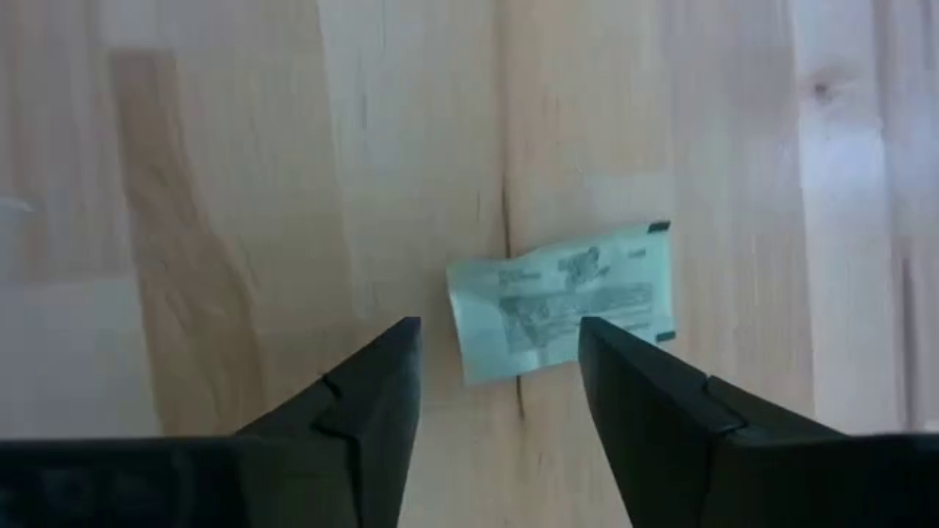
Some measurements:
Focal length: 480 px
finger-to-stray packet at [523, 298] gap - 15 mm
